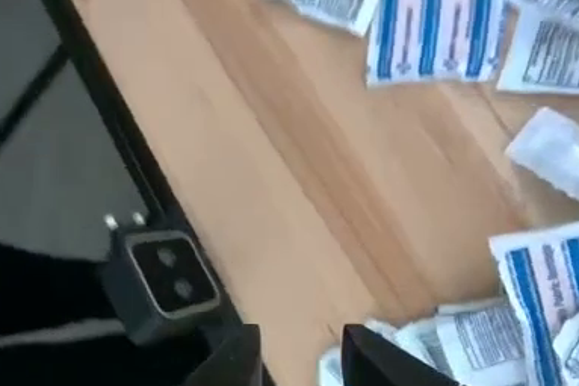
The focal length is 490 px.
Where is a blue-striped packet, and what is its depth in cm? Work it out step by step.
Position in the image: (437, 34)
Edge pixels: (369, 41), (501, 41)
Apparent size = 501 - 369 = 132 px
Physical size ~ 5.3 cm
Depth = focal length * physical size / apparent size = 490 * 5.3 / 132 = 19.7 cm
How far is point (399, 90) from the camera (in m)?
0.212
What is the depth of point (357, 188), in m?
0.225
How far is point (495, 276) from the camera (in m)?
0.198
